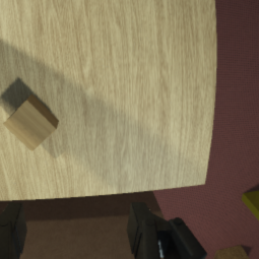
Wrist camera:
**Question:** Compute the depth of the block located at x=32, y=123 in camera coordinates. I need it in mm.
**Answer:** 393 mm

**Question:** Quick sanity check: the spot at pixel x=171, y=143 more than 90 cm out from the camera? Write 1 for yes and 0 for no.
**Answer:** 0

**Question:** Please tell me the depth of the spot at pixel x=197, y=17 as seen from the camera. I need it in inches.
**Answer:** 17.0 in

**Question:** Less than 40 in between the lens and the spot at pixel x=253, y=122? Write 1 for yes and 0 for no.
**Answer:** 0

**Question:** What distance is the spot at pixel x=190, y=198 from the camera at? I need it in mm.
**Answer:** 1417 mm

